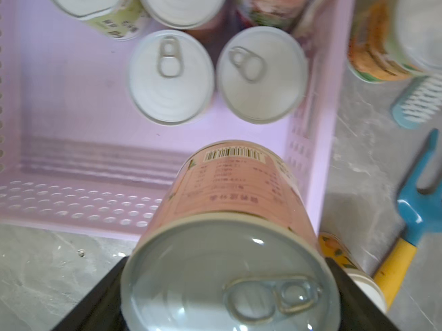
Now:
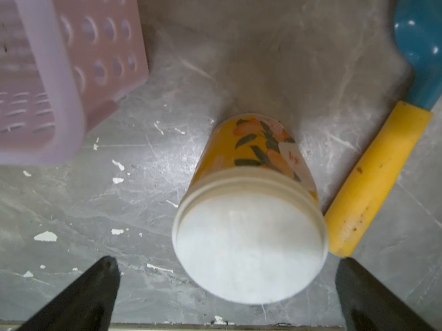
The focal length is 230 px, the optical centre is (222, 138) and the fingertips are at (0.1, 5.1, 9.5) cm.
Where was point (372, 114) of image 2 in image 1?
[387, 242]
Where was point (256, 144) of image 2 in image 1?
[345, 256]
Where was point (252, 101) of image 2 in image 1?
[327, 226]
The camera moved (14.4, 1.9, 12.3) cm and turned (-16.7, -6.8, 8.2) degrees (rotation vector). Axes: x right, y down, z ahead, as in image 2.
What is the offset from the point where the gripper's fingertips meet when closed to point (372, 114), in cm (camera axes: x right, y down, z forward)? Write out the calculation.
Match in image 1: (387, 242)
Lens distortion: small
With the camera's turn undone = (387, 242) rotated by (16.7, 6.8, -8.2) degrees = (427, 149)
Parallax in x = 427 - 372 = 55 px
Pixels from centre = 427 - 222 = 205 px
Depth = (focal length · move right - pixels from centre · move ahead) / parallax = (230 · 14.4 - 205 · 12.3) / 55 = (3312 - 2521.5) / 55 = 790.5 / 55 = 14.4 cm
Right of the camera = (x - centre x) · depth / focal length = (372 - 222) · 14.4 / 230 = 9.4 cm
Down from the camera = (y - centre y) · depth / focal length = (114 - 138) · 14.4 / 230 = -1.5 cm
Offset = (right, down, depth) - fingertips = (9.4, -1.5, 14.4) - (0.1, 5.1, 9.5) = (9.3, -6.6, 4.9) cm
If I closed now, would that point be between the fingertips? no
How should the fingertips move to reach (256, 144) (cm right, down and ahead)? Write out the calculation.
Match in image 1: (345, 256)
Lens distortion: small
With the camera's turn undone = (345, 256) rotated by (16.7, 6.8, -8.2) degrees = (380, 166)
Parallax in x = 380 - 256 = 124 px
Pixels from centre = 380 - 222 = 158 px
Depth = (focal length · move right - pixels from centre · move ahead) / parallax = (230 · 14.4 - 158 · 12.3) / 124 = (3312 - 1943.4) / 124 = 1368.6 / 124 = 11.0 cm
Right of the camera = (x - centre x) · depth / focal length = (256 - 222) · 11.0 / 230 = 1.6 cm
Down from the camera = (y - centre y) · depth / focal length = (144 - 138) · 11.0 / 230 = 0.3 cm
Offset = (right, down, depth) - fingertips = (1.6, 0.3, 11.0) - (0.1, 5.1, 9.5) = (1.5, -4.8, 1.5) cm
If I closed now, would that point be between the fingertips? no
